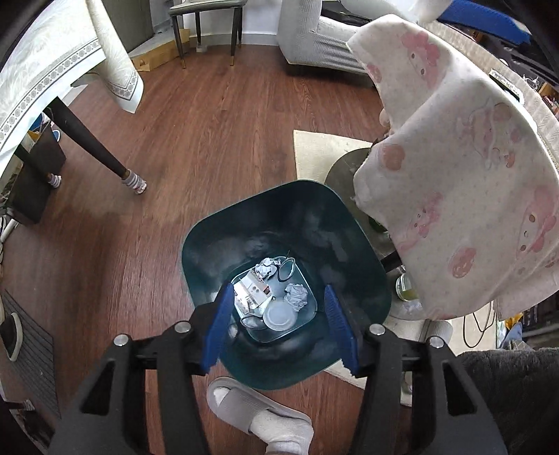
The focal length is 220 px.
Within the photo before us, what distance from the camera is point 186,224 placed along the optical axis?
1.787 ft

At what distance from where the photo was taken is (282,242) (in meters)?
0.480

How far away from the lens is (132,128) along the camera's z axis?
2.212 feet

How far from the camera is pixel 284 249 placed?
19.80 inches

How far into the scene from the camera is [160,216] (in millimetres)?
544

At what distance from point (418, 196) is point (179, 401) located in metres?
0.238

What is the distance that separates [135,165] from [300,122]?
0.631m

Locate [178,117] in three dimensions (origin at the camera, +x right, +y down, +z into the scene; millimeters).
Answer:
(-402, -463, 712)

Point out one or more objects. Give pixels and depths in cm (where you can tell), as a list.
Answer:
- pink-printed cloth (464, 168)
- bin (279, 224): 38.7 cm

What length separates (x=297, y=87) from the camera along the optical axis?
0.867 meters

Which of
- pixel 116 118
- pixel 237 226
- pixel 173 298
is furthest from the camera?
pixel 116 118

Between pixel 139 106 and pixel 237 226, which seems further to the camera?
pixel 139 106

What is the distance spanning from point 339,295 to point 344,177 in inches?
17.35

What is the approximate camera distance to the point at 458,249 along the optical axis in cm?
13.0

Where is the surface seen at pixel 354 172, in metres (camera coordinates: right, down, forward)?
(0.194, -0.150, 0.502)

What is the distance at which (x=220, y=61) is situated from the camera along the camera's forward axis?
95.5 centimetres

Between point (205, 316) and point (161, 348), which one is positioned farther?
point (205, 316)
